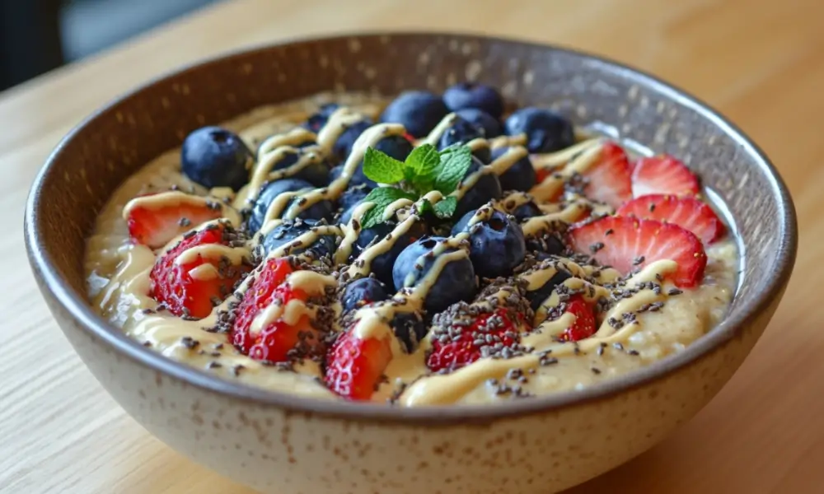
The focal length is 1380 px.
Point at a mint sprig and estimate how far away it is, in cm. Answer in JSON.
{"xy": [415, 179], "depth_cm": 30.9}
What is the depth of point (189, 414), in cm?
24.8
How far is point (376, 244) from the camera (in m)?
0.290
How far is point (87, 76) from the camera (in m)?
0.423
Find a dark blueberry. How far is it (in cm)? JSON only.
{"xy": [277, 191], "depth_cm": 31.4}
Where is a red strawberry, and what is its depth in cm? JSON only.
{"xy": [641, 246], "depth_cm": 30.6}
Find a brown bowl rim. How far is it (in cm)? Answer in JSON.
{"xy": [445, 411], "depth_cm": 23.7}
